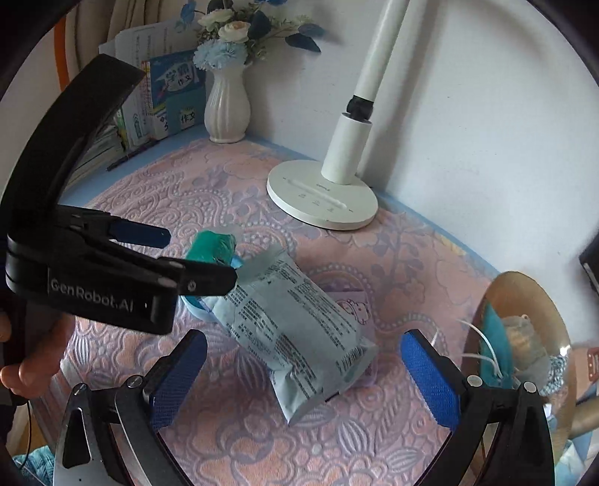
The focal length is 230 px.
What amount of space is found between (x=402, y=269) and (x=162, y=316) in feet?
0.80

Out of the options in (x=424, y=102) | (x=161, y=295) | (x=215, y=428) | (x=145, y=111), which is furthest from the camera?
(x=145, y=111)

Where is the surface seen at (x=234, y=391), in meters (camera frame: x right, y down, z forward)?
(-0.052, 0.098, 0.154)

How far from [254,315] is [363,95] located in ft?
0.92

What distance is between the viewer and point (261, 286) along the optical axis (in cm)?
16.8

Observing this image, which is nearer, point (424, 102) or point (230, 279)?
point (230, 279)

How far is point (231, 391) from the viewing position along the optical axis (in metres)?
0.15

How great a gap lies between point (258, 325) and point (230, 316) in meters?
0.02

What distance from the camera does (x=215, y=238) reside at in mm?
177

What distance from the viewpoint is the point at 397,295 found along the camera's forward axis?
9.04 inches

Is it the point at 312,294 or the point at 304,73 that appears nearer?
the point at 312,294

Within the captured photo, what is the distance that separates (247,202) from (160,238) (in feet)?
0.43

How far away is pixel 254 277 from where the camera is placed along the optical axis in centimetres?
17.7

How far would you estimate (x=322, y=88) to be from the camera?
0.29 m

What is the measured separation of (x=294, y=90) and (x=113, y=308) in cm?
41.3

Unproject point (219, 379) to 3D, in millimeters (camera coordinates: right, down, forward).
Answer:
(-65, 91, 158)

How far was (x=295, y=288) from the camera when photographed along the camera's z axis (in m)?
0.17

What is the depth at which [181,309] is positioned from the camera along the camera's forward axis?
18.7cm

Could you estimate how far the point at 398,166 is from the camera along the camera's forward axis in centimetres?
32.1

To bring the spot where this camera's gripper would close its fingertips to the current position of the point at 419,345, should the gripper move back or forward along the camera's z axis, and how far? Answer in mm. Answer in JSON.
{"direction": "back", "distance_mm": 39}

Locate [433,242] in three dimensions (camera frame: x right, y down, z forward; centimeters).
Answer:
(19.0, -3.2, 29.4)

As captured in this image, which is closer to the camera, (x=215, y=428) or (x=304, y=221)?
(x=215, y=428)

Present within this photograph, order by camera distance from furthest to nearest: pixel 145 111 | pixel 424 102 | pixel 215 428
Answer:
pixel 145 111 → pixel 424 102 → pixel 215 428

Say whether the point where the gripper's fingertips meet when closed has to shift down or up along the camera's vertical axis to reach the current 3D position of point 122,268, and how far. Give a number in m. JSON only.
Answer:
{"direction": "up", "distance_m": 0.035}

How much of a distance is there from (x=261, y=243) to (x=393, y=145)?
0.827 ft

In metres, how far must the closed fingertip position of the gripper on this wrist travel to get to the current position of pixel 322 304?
0.04

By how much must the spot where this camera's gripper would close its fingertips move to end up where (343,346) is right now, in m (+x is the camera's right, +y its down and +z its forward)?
(0.026, 0.018, 0.015)
